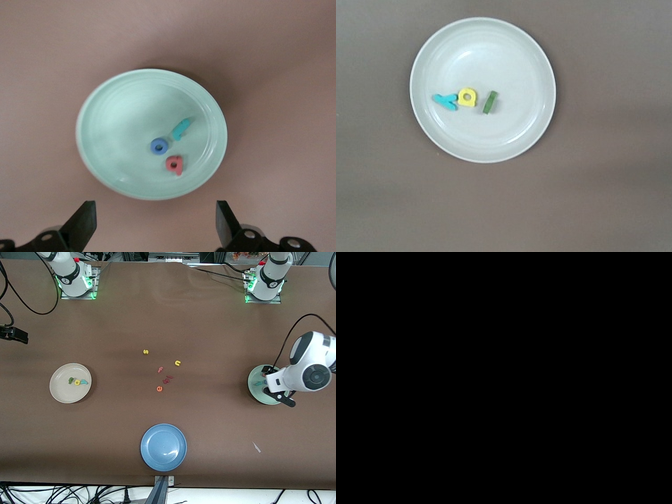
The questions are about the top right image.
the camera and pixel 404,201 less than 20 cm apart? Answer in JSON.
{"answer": false}
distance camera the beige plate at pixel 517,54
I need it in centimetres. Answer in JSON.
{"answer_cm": 48.7}
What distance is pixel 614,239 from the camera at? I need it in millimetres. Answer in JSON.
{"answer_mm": 555}
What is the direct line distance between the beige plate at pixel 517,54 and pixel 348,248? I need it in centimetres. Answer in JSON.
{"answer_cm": 42.0}
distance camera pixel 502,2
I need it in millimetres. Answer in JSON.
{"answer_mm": 478}
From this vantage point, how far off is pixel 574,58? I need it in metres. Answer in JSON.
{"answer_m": 0.490}
